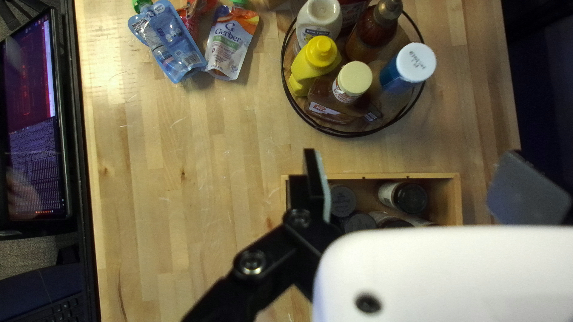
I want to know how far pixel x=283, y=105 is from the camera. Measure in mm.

554 millimeters

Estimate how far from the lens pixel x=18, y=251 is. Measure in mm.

1460 millimeters

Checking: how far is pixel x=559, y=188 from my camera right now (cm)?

11.7 centimeters

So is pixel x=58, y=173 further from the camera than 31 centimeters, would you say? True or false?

true

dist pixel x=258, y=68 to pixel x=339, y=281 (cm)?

51.6 centimeters

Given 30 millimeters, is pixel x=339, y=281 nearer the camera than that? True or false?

false

